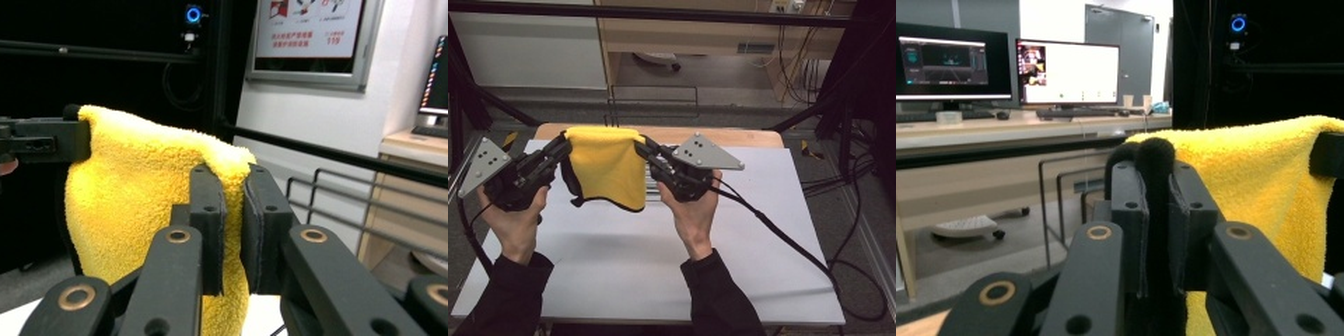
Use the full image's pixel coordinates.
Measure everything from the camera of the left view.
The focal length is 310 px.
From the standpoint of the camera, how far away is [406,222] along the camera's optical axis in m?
1.345

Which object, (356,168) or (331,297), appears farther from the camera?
(356,168)

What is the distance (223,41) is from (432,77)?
1009 mm

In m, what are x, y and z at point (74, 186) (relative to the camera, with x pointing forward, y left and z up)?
(0.170, 0.086, -0.011)

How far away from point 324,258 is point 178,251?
0.030 metres

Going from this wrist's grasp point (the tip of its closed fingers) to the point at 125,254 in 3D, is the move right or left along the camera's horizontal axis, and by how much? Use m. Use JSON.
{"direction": "left", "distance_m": 0.046}

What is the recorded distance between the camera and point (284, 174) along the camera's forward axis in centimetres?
168.1

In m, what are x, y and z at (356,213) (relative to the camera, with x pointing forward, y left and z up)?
(1.448, -0.604, -0.209)

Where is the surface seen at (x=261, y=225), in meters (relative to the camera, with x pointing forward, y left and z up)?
(0.081, -0.010, -0.015)

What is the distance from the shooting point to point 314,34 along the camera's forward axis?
1.408m

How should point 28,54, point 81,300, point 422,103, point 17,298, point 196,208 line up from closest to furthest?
point 81,300, point 196,208, point 28,54, point 17,298, point 422,103

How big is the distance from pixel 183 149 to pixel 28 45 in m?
1.130

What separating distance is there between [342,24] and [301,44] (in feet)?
0.635

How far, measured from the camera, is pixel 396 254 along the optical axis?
6.005ft

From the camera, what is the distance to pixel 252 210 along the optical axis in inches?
3.40

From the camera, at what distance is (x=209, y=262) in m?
0.080

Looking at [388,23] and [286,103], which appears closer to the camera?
[388,23]

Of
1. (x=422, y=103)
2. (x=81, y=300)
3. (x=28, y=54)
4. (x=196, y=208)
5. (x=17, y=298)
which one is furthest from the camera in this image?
(x=422, y=103)

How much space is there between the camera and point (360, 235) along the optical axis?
1.453 metres

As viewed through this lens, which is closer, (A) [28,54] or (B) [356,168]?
(A) [28,54]

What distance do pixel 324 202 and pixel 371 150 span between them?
0.346 m

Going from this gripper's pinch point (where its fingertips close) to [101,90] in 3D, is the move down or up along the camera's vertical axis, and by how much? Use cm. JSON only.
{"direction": "up", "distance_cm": 34.0}

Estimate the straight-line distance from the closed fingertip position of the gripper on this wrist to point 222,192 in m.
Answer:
0.020

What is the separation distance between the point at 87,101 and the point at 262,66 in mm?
907

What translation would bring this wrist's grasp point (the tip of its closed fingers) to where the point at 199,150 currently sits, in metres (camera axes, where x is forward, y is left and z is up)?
(0.017, 0.010, 0.014)

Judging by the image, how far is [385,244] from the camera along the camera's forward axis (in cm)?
170.9

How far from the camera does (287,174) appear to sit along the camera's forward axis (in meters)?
1.672
